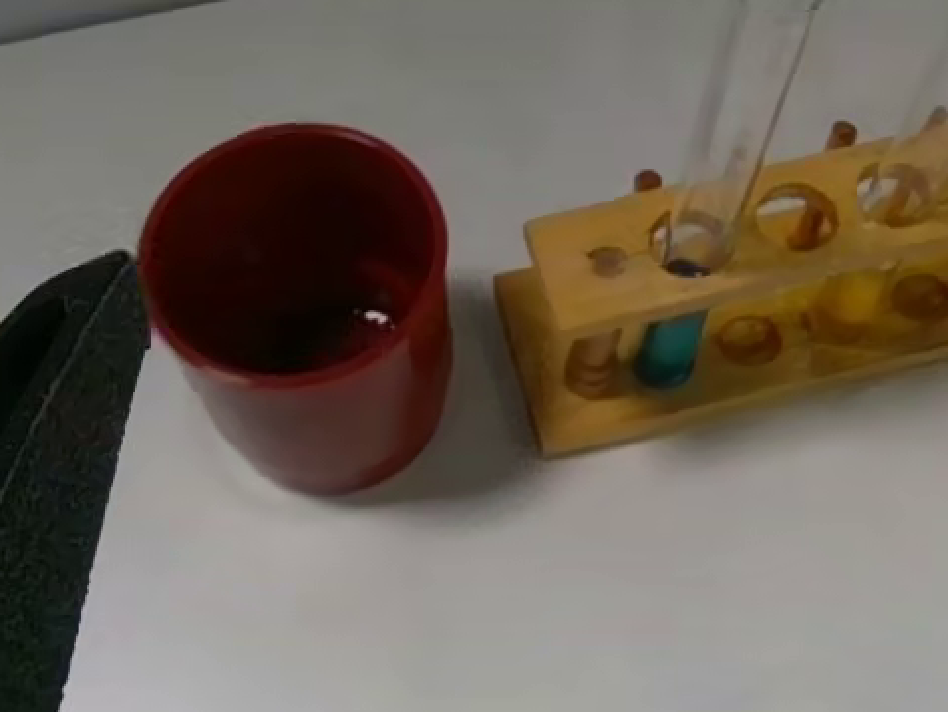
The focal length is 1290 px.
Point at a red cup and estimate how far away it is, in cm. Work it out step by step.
Location: (289, 251)
Endpoints: (288, 126), (302, 492)
Size in the image = sqrt((302 - 288)**2 + (492 - 126)**2) = 366 px
Physical size ~ 10.7 cm
Depth = focal length * physical size / size in the image = 1290 * 10.7 / 366 = 37.7 cm
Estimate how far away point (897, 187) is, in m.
0.35
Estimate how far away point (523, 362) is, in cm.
41.2
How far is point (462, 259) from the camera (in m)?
0.45
